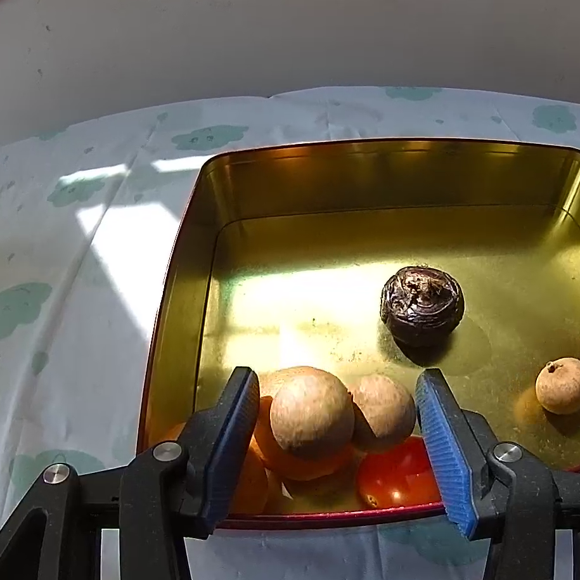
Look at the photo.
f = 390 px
The dark wrinkled fruit seen at <423, 299>: how wide in mm? No need to be exact. 36 millimetres or so.
What's the length of the vector from the dark wrinkled fruit seen at <423, 299> to the tan fruit seen at <384, 407> in mm? No need to be exact. Roughly 64 millimetres in a straight line.
How far away does the dark wrinkled fruit seen at <423, 299> sit from the point where this was shot in mm? No need to be exact. That's 163 millimetres.
